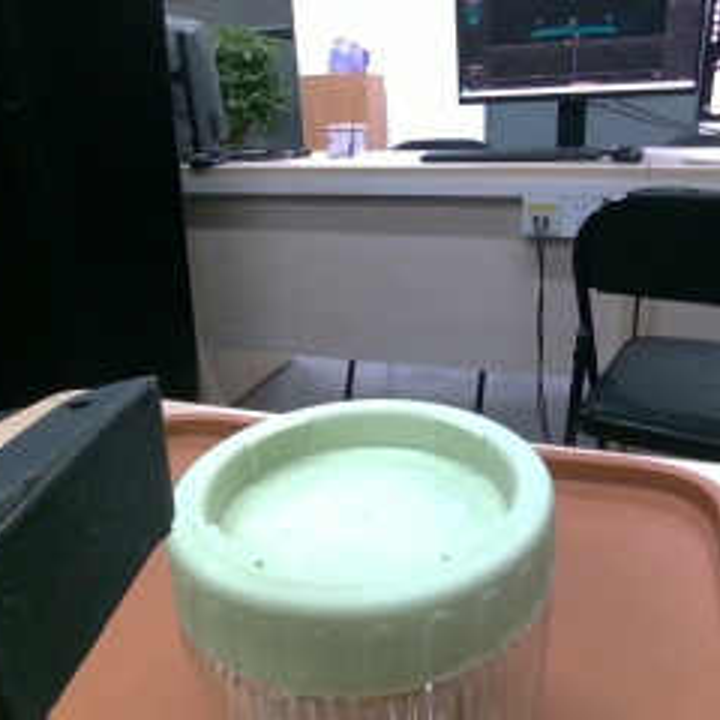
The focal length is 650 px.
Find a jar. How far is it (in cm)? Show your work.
Pixel: (364, 538)
Edge pixels: (172, 559), (553, 559)
Size in pixels = 553 − 172 = 381 px
Physical size ≈ 6.8 cm
Distance = focal length × physical size / size in pixels = 650 × 6.8 / 381 = 11.6 cm
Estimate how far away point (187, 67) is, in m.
1.909
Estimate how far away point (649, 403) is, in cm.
102.0
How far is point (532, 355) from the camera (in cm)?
152.6
